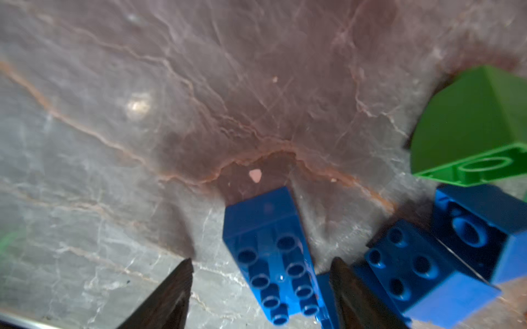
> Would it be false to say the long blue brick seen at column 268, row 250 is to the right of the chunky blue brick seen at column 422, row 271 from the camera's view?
Yes
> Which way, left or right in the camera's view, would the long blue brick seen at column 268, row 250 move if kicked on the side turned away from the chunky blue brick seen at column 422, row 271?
Right
